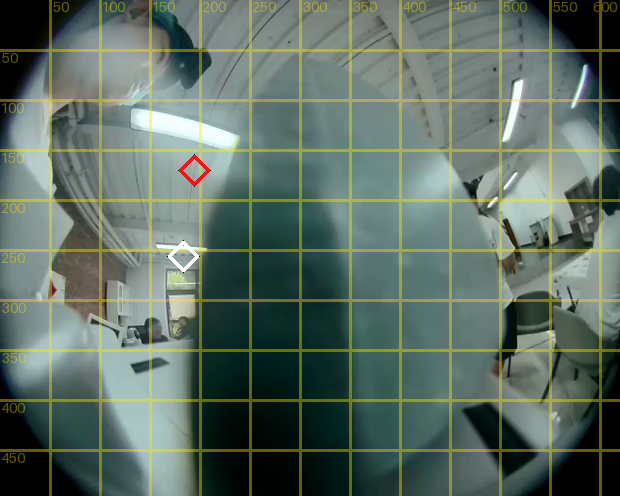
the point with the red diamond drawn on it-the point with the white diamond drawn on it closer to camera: The point with the red diamond drawn on it.
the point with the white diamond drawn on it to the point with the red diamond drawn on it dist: 322 cm.
